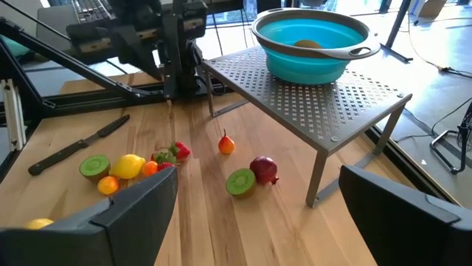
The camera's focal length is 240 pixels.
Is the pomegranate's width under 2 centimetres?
no
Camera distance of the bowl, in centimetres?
The depth is 35.6 centimetres.
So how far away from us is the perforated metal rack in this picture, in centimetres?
It's 35.5 centimetres away.
